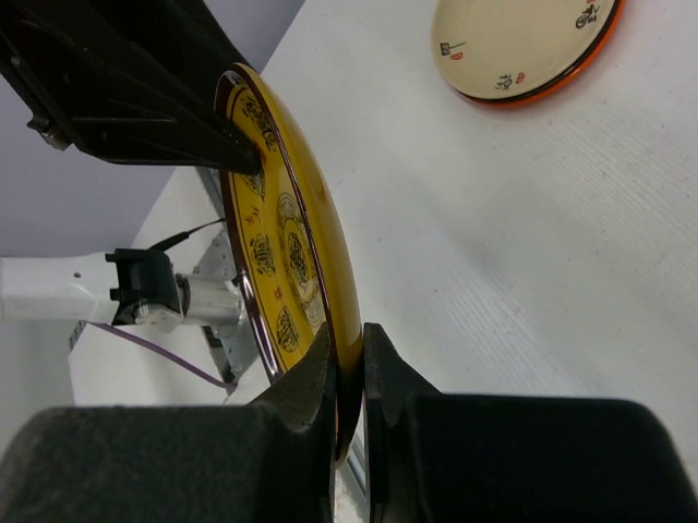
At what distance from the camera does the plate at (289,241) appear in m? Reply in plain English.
From the look of it, the plate at (289,241) is 0.183 metres from the camera.

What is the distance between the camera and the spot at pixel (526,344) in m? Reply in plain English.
Along the camera's viewing axis, the spot at pixel (526,344) is 0.341 metres out.

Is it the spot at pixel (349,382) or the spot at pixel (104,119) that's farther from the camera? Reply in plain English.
For the spot at pixel (349,382) versus the spot at pixel (104,119), the deeper object is the spot at pixel (104,119).

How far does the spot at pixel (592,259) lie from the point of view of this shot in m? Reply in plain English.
The camera's distance to the spot at pixel (592,259) comes out to 0.318 metres.

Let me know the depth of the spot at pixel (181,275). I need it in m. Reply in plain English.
In camera coordinates, the spot at pixel (181,275) has a depth of 0.528 metres.

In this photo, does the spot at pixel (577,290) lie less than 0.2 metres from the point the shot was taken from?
no

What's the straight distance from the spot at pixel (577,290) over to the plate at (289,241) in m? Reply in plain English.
Between the spot at pixel (577,290) and the plate at (289,241), the distance is 0.242 metres.

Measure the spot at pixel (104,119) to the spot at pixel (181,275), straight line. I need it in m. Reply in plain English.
The distance separating the spot at pixel (104,119) and the spot at pixel (181,275) is roughly 0.370 metres.

